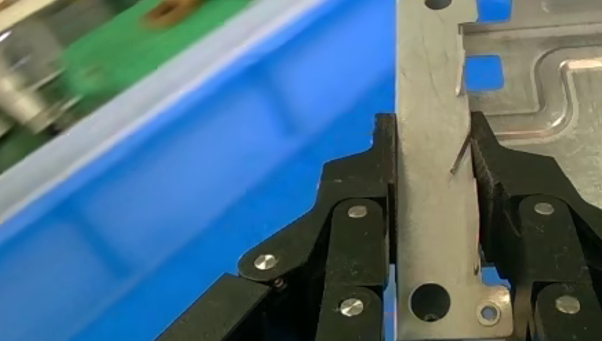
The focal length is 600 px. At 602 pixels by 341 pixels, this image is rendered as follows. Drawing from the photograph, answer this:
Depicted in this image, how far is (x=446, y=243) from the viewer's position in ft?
0.473

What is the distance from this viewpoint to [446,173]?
155 mm

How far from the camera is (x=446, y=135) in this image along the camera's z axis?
0.526ft

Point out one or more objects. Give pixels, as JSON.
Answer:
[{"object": "blue bin", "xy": [149, 198]}]

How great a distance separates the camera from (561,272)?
0.100 meters

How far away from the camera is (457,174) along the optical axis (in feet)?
0.504

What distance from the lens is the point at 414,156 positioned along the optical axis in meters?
0.159

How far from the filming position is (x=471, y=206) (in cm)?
14.8

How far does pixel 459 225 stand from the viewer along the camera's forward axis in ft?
0.478
